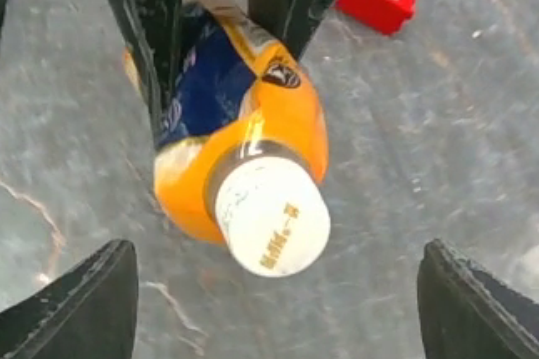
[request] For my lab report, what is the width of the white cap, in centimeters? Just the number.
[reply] 2.9
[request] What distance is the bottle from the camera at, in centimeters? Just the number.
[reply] 22.0
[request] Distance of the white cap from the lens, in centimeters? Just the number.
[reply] 19.6
